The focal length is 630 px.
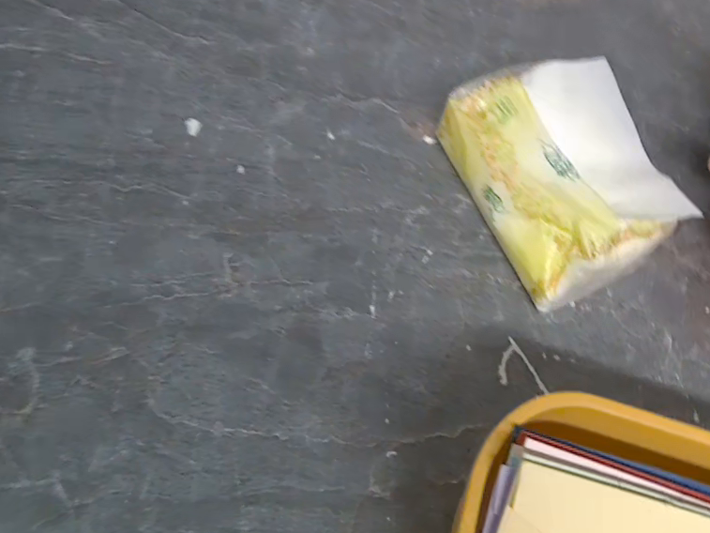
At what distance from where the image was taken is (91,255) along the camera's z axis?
0.327 meters

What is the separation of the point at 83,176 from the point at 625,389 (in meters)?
0.294

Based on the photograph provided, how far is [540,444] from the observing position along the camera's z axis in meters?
0.227

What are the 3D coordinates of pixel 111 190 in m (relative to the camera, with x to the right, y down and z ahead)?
(-0.112, -0.035, 0.342)

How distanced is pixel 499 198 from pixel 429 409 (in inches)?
4.37

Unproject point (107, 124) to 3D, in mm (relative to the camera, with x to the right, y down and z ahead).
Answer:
(-119, -68, 357)

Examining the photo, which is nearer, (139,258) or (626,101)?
(139,258)

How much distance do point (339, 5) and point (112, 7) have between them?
0.127 metres

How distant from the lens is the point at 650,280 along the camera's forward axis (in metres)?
0.357

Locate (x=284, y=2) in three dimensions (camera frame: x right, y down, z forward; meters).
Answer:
(-0.039, -0.154, 0.411)

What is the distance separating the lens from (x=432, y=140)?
1.247ft

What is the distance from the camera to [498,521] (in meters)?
0.227

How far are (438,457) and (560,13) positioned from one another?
0.320 meters

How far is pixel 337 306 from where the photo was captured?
1.078 feet

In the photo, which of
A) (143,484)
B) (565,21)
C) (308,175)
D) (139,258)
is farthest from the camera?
(565,21)

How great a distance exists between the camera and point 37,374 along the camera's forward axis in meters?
0.302

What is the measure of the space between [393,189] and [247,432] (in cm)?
14.4

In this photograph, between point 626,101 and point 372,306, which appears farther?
point 626,101

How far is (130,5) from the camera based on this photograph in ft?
1.291

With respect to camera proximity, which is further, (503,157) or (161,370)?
(503,157)

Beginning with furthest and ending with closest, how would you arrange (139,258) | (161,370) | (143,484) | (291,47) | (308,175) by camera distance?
(291,47)
(308,175)
(139,258)
(161,370)
(143,484)

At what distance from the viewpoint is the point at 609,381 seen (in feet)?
1.070

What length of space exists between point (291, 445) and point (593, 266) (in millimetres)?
171
